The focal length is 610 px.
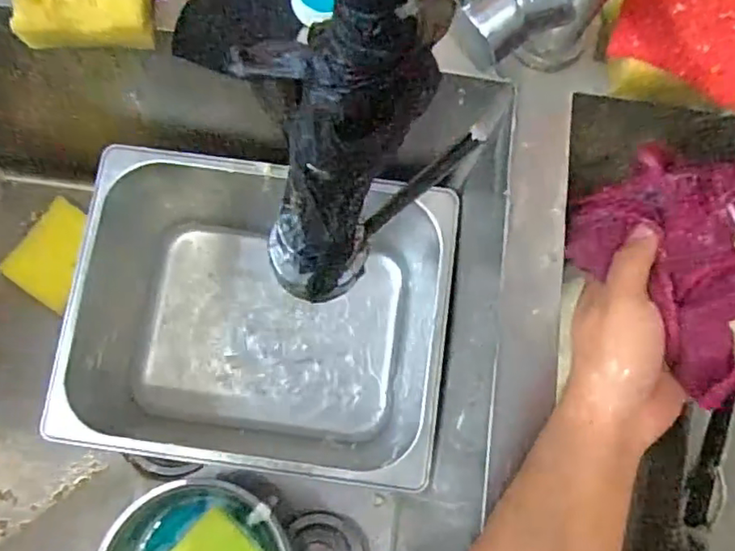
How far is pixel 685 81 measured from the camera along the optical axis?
392 millimetres

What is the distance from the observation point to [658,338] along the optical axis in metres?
0.334

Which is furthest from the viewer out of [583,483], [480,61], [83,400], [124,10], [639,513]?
[639,513]

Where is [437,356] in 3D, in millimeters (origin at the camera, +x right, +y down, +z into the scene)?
(60, 71, 526)

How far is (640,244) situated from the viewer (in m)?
0.358

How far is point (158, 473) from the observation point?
24.60 inches

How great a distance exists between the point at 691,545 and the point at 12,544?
0.653 m

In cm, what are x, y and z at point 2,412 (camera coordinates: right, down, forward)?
(-38.7, 14.5, 62.2)

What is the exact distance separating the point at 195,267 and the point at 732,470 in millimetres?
642

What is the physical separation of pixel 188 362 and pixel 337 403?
0.548 feet

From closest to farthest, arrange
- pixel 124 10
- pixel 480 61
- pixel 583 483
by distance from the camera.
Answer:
pixel 583 483
pixel 124 10
pixel 480 61

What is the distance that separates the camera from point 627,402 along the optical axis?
328mm

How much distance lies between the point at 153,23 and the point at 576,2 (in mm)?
272

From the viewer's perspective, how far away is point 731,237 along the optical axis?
33.7 centimetres

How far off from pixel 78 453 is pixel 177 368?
0.135 metres

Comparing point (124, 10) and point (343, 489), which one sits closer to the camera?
point (124, 10)

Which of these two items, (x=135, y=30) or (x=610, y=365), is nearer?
(x=610, y=365)

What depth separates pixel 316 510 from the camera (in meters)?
0.628

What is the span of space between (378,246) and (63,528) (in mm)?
444

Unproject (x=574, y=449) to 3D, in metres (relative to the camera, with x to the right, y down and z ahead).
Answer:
(0.107, 0.091, 0.318)

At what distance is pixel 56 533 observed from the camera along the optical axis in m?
0.605

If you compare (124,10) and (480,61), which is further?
(480,61)

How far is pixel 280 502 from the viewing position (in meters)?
0.625
